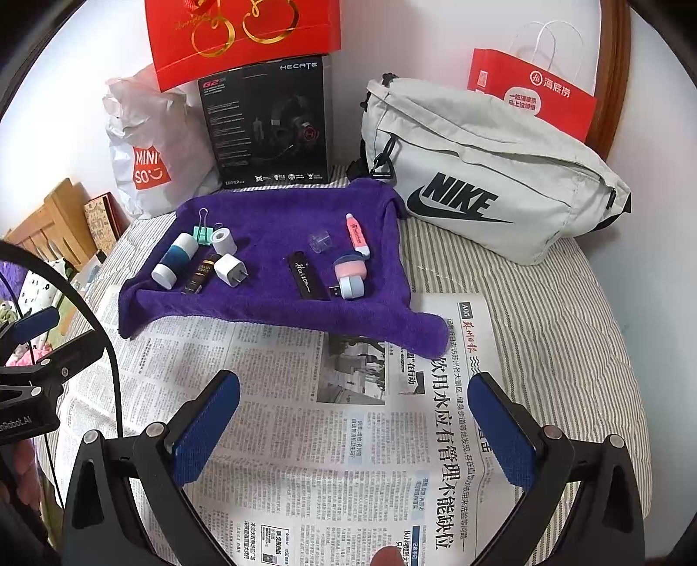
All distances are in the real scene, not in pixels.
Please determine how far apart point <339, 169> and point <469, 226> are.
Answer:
29.2 centimeters
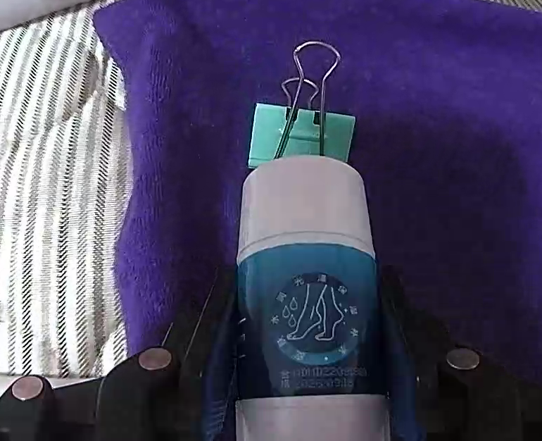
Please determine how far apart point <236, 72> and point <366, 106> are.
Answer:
6.4 centimeters
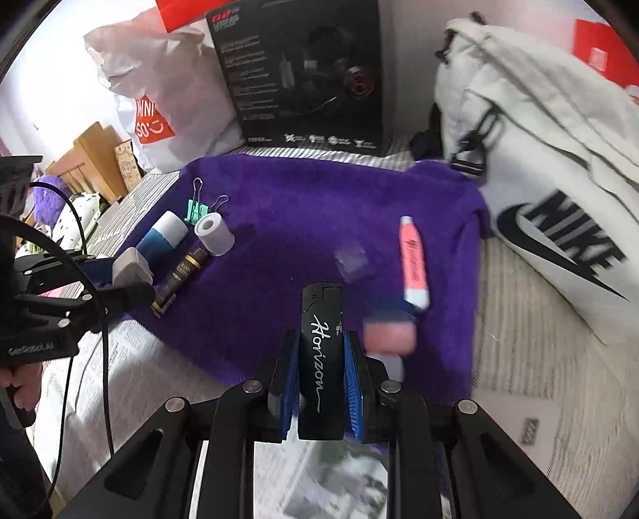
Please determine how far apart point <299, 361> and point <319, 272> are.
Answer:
10.2 centimeters
